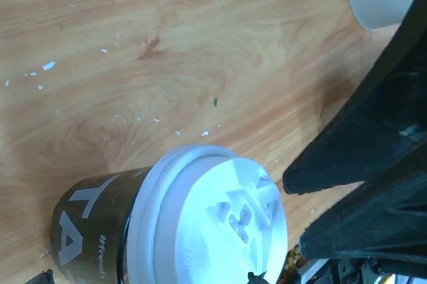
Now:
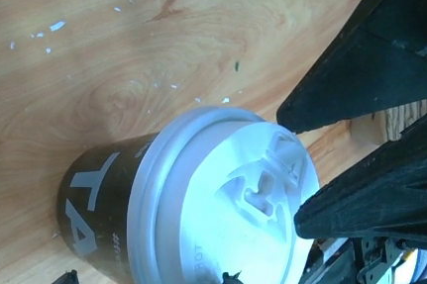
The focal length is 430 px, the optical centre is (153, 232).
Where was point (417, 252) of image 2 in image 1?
[395, 278]
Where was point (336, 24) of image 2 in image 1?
[310, 63]
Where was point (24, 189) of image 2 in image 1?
[14, 212]
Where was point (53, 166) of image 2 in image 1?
[42, 192]
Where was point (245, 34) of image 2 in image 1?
[223, 72]
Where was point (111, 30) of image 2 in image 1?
[98, 69]
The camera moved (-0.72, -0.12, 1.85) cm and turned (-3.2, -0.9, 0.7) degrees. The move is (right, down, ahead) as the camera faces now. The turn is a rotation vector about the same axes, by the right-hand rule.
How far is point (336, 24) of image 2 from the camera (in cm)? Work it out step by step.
Same point in image 1: (310, 63)
Lens distortion: small
With the camera's turn undone = (310, 63) rotated by (3.2, 0.9, -0.7) degrees = (319, 31)
Shift in x = 319 - 336 = -17 px
Pixels from centre = 319 - 153 = 166 px
Depth = (focal length * move right - pixels from centre * move ahead) / shift = (430 * (-0.72) - 166 * 1.85) / (-17) = (-309.6 - 307.1) / (-17) = -616.7 / (-17) = 36.3 cm
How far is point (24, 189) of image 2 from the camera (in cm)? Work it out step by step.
Same point in image 1: (14, 212)
Lens distortion: small
With the camera's turn undone = (14, 212) rotated by (3.2, 0.9, -0.7) degrees = (20, 190)
Shift in x = 20 - 24 = -4 px, too small to triangulate
Depth: about 21.2 cm
